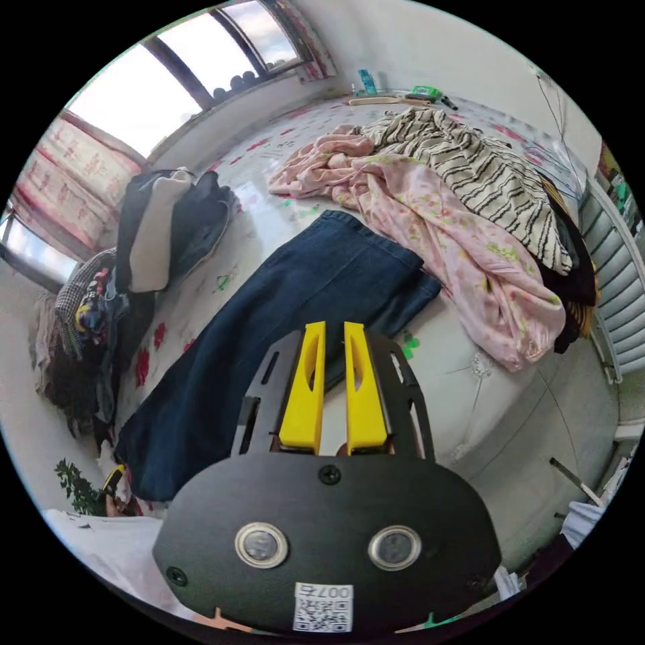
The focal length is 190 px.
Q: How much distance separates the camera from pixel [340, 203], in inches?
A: Seen from the camera, pixel [340, 203] lies at a depth of 13.1 in.
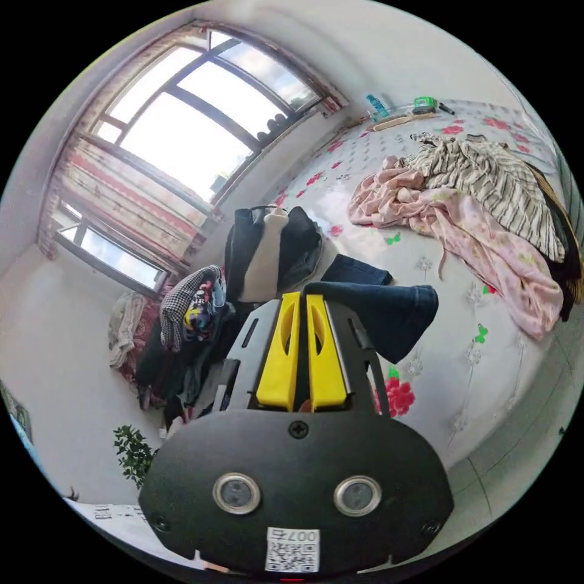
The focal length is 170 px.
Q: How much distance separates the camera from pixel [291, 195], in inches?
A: Seen from the camera, pixel [291, 195] lies at a depth of 46.9 in.
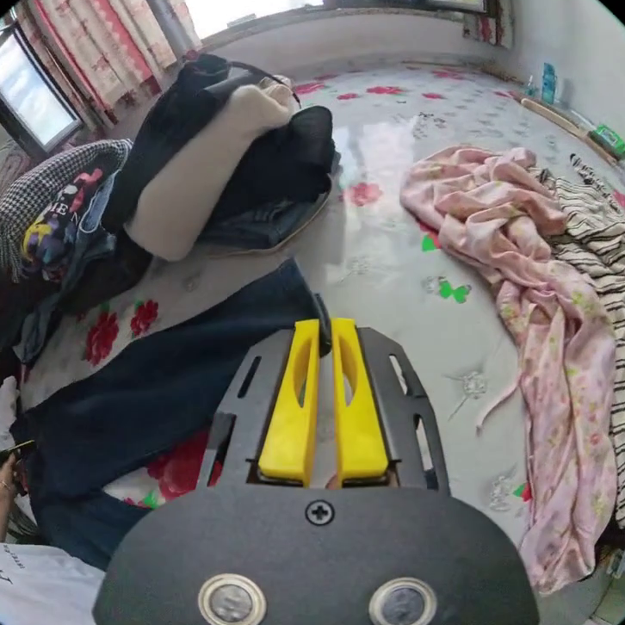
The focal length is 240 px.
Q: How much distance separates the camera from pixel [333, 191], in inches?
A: Seen from the camera, pixel [333, 191] lies at a depth of 17.8 in.
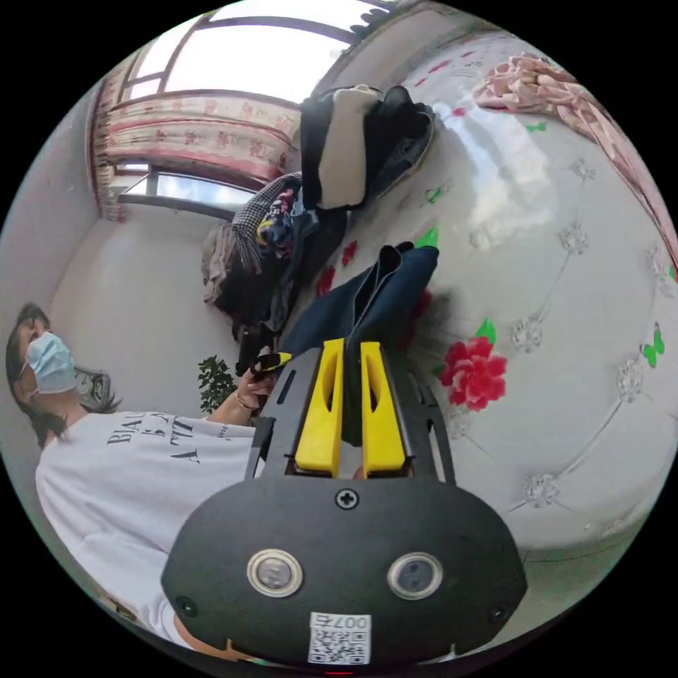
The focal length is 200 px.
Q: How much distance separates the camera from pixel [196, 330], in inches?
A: Seen from the camera, pixel [196, 330] lies at a depth of 58.8 in.
